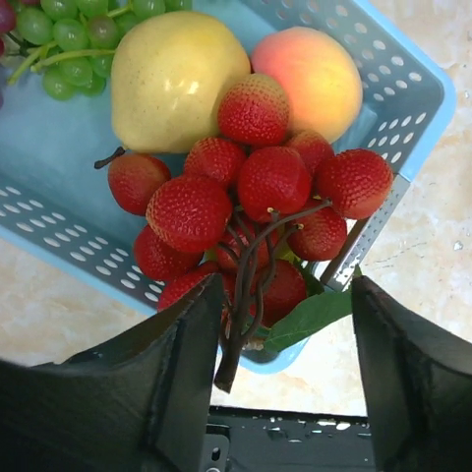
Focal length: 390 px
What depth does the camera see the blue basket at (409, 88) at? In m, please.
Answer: 0.248 metres
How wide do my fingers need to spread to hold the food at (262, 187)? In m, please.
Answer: 0.036 metres
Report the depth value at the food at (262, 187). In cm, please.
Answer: 18.0 centimetres
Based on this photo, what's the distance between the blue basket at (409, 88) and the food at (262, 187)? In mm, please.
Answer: 135 millimetres
